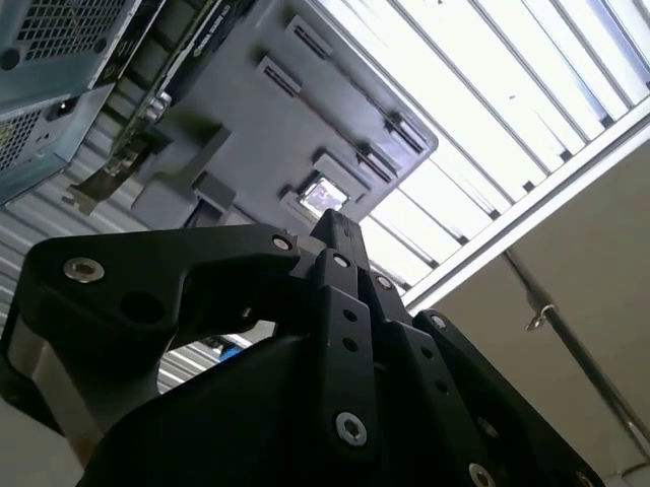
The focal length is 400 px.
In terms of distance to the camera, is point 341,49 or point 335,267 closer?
point 335,267

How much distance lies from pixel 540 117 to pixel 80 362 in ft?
1.250

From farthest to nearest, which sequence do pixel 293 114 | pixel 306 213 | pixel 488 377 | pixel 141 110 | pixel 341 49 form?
pixel 306 213 > pixel 293 114 > pixel 341 49 > pixel 141 110 > pixel 488 377

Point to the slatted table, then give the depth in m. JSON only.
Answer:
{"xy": [488, 113], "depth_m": 0.342}

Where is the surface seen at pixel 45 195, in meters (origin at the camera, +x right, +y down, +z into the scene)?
(-0.271, -0.046, 0.386)

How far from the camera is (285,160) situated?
35.7cm

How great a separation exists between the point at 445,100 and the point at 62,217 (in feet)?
1.252

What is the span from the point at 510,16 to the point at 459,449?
33.8 cm

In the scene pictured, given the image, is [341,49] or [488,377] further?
[341,49]

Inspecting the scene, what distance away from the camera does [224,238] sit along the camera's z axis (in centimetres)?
10.1

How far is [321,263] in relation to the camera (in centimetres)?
11.6

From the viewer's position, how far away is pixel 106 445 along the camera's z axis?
0.174ft

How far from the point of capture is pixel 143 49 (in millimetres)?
318

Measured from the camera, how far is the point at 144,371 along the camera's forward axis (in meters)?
0.070

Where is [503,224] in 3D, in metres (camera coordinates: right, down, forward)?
(0.179, -0.018, 0.399)

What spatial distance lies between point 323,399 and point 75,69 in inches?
10.60

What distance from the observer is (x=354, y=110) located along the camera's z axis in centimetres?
33.2

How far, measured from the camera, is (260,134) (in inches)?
13.58

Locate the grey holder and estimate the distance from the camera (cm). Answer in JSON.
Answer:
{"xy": [259, 133], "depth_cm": 34.4}

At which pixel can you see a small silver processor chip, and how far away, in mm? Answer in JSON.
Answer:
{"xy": [323, 194], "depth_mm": 361}
